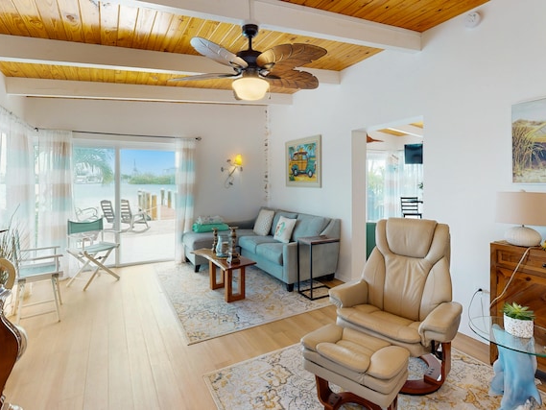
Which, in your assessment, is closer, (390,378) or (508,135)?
(390,378)

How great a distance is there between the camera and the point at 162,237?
5.64m

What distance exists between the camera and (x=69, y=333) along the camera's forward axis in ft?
9.72

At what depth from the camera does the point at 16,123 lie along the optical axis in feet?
12.8

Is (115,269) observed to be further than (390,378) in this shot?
Yes

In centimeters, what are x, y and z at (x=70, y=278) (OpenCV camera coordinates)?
(-304, 111, 464)

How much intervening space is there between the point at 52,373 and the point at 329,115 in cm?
423

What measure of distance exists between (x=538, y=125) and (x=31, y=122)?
242 inches

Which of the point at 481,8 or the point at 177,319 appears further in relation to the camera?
the point at 177,319

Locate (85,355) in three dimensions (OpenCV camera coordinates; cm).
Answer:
(-157, 126, 258)

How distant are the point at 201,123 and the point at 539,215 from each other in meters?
5.11

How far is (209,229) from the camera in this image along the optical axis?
17.6 ft

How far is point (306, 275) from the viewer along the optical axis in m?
4.09

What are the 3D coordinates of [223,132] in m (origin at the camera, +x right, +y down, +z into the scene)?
(-0.96, -1.39, 5.88)

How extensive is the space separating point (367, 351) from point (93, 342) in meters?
2.46

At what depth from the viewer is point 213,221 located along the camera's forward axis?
5524 millimetres

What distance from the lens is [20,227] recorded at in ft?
13.1

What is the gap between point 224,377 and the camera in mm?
2265

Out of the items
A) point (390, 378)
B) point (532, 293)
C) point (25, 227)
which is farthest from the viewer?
point (25, 227)

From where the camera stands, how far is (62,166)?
4688 mm

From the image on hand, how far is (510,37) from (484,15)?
13.2 inches

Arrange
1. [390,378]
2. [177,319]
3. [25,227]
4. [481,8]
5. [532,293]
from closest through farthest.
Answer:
[390,378] → [532,293] → [481,8] → [177,319] → [25,227]

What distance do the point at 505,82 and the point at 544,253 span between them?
1.40 metres
